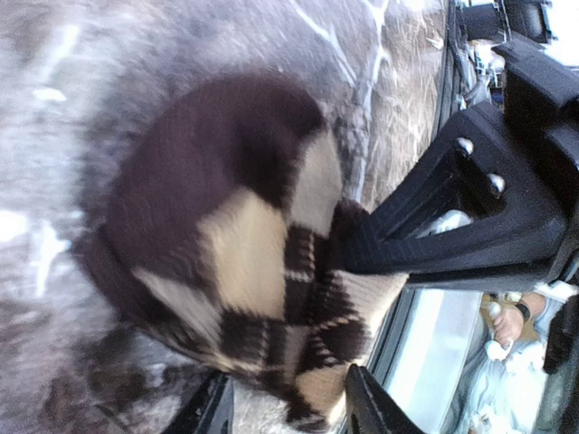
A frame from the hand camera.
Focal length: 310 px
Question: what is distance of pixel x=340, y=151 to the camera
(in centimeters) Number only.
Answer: 13.6

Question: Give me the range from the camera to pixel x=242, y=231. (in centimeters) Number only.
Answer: 9.2

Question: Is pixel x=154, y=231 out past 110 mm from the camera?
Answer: No.

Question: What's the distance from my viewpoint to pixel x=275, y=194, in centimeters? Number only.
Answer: 10.3

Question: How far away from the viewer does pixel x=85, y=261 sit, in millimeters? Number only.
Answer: 64

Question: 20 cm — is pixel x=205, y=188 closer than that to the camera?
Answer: Yes.

